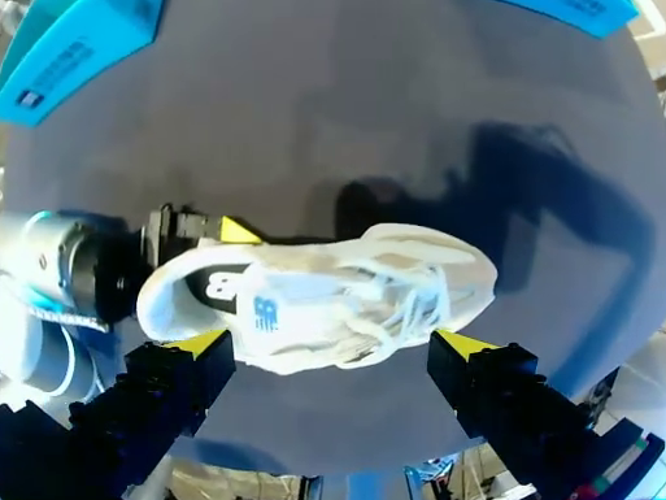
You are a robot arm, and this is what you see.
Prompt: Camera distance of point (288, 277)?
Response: 6.2 inches

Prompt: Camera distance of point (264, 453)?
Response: 11.7 inches

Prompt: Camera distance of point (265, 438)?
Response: 11.5 inches

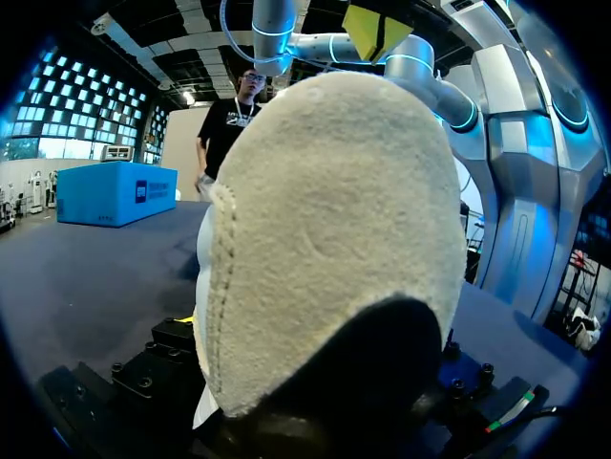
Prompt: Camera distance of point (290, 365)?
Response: 1.7 inches

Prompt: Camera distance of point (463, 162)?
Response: 17.4 inches

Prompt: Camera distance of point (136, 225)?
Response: 13.1 inches

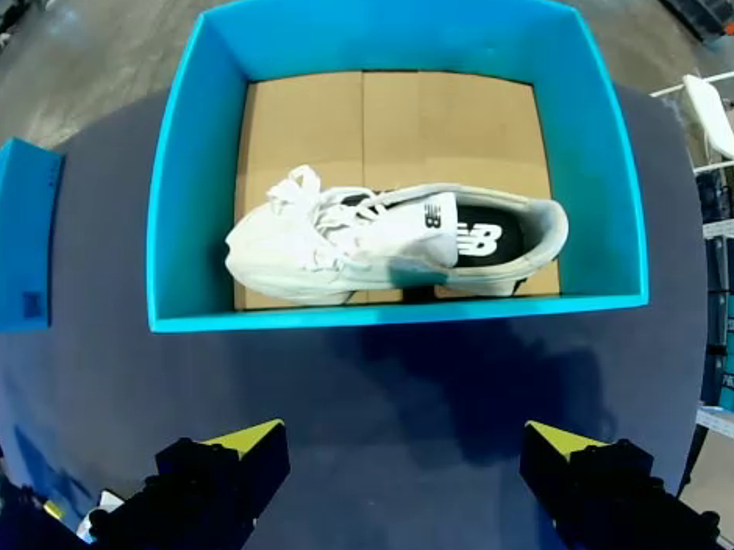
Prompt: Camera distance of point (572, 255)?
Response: 11.4 inches

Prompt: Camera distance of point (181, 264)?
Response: 9.5 inches

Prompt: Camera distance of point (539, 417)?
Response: 12.3 inches

